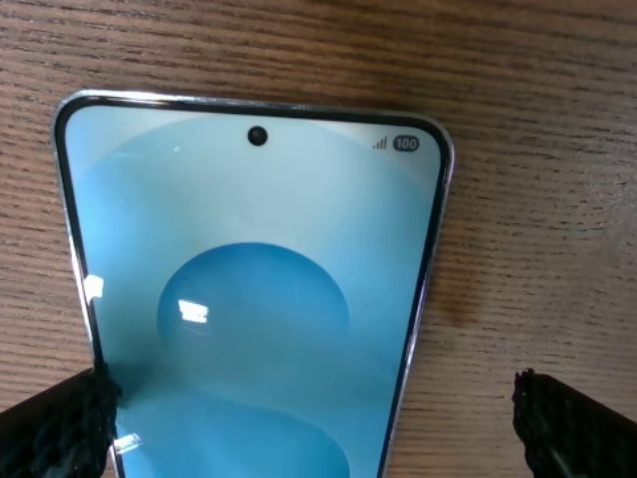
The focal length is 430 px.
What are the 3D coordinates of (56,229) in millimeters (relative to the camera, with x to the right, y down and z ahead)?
(-55, -2, 90)

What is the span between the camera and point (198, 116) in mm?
79

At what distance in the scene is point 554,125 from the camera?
88 mm

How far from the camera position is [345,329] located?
99 mm

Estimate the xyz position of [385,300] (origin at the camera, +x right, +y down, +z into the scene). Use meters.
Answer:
(0.015, 0.014, 0.097)

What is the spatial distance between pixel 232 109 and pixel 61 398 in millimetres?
61

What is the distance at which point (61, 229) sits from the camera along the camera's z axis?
9.0 centimetres

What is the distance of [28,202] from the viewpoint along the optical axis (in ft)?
0.29

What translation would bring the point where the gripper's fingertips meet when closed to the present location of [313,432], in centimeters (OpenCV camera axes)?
(-0.1, 1.6, 1.6)

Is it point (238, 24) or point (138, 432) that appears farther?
point (138, 432)

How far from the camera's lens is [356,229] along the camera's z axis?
8.9 centimetres

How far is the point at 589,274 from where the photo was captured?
104mm

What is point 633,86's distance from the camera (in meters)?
0.09

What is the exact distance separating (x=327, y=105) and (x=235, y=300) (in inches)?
1.77

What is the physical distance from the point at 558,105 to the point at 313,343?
0.07 metres

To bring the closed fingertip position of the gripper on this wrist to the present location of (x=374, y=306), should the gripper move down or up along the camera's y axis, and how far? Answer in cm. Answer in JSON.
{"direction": "up", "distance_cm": 1.9}

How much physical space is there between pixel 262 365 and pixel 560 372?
3.23 inches

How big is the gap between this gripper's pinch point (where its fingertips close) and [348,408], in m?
0.02

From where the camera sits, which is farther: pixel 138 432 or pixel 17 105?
pixel 138 432

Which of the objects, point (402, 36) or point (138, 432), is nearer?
point (402, 36)

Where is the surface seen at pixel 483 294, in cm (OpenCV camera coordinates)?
(4.0, 1.3, 10.4)

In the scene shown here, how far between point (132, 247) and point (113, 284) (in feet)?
0.03

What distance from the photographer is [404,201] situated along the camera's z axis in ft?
0.29

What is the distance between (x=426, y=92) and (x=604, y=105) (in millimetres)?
38

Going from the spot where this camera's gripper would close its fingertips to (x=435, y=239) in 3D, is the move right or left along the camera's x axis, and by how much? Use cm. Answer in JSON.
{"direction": "right", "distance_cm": 2.5}
